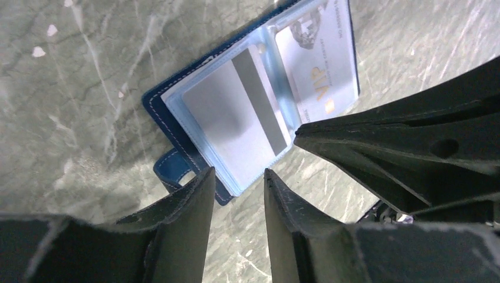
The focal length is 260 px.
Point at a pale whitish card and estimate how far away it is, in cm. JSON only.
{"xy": [315, 40], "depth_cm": 16.7}
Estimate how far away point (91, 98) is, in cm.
12.4
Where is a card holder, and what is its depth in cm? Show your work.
Position in the image: (273, 82)
Endpoints: (154, 169), (352, 38)
Size in the image = sqrt((352 - 154)^2 + (169 - 38)^2) = 237 px
Actual size ≈ 16.5 cm
Depth = focal length * actual size / size in the image = 260 * 16.5 / 237 = 18.1 cm
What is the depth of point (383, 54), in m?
0.238
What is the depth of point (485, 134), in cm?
9.0
